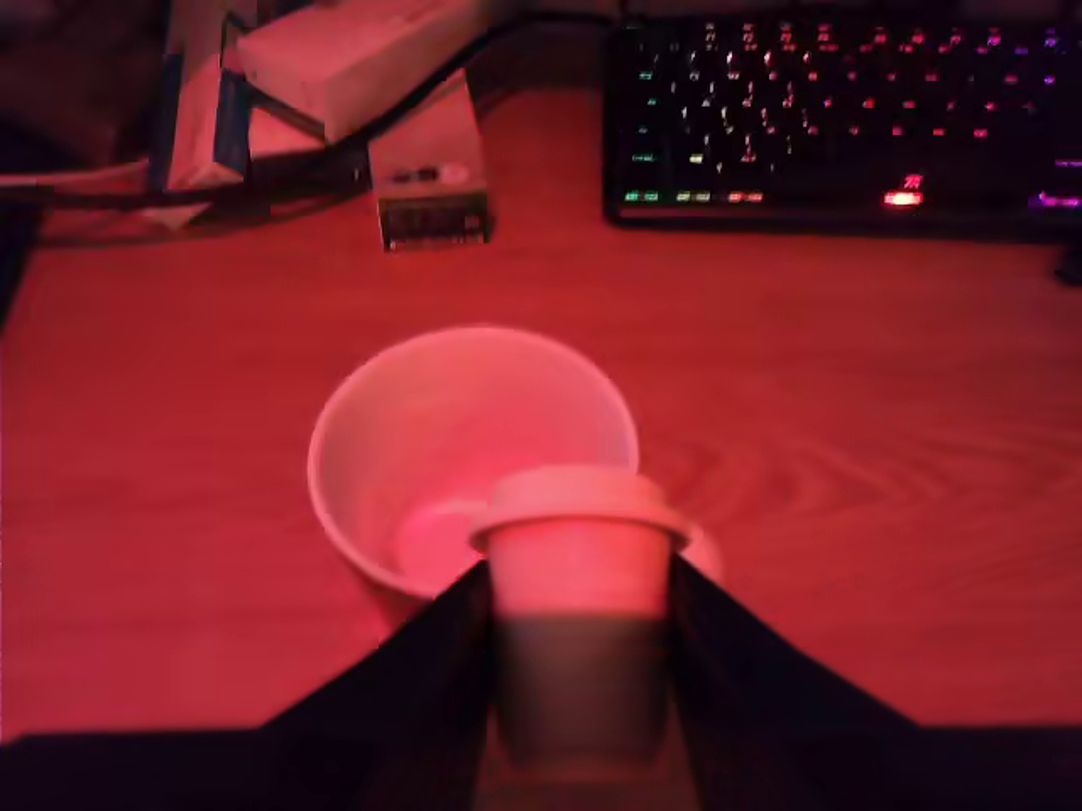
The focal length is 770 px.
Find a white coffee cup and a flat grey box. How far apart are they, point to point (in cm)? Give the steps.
White coffee cup: at (457, 443), depth ≈ 24.1 cm
Flat grey box: at (433, 179), depth ≈ 34.2 cm
Difference across the image ≈ 11.4 cm
Depth difference = 34.2 - 24.1 = 10.1 cm
Distance = √(difference across the image² + depth difference²) = √(11.4² + 10.1²) = 15.2 cm
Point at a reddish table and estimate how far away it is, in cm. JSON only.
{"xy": [878, 440], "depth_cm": 29.7}
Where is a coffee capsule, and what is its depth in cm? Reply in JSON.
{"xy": [580, 566], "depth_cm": 10.6}
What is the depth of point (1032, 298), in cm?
34.7
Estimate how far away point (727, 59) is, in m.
0.405
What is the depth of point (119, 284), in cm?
34.4
